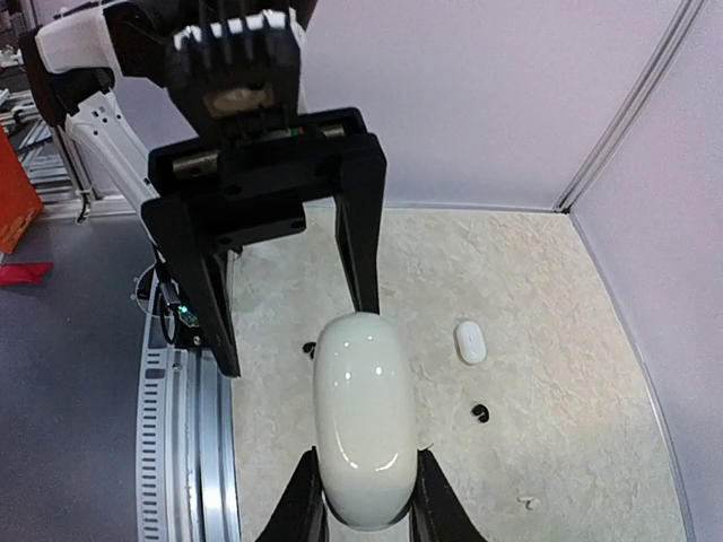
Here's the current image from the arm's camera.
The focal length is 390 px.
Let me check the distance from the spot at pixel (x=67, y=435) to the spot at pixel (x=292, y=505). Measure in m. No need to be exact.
0.52
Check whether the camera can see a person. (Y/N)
N
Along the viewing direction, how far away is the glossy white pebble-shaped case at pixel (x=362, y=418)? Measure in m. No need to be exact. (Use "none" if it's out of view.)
0.07
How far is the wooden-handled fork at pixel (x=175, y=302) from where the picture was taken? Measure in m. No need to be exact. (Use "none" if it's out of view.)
none
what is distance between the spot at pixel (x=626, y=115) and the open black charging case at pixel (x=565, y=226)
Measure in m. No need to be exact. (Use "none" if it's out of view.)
none
